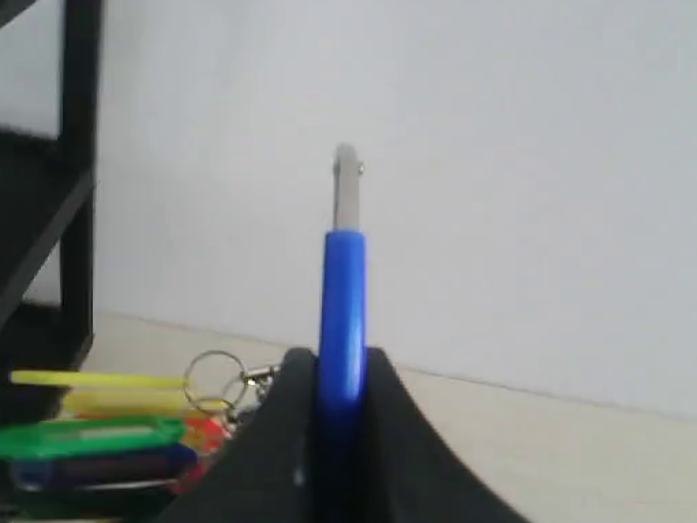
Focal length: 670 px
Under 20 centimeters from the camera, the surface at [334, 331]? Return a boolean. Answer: true
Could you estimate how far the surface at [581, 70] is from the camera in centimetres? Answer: The surface at [581, 70] sits about 41.3 centimeters away.
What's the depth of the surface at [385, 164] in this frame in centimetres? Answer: Roughly 47.1 centimeters.
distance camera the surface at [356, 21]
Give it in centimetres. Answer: Estimated at 40.4 centimeters.
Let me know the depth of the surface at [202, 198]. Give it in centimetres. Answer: Estimated at 50.3 centimeters.
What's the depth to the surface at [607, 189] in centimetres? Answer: Roughly 47.0 centimeters.
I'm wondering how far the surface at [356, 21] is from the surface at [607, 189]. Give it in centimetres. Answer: The distance is about 21.1 centimeters.
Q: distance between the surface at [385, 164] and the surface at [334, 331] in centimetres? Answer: About 37.8 centimeters.
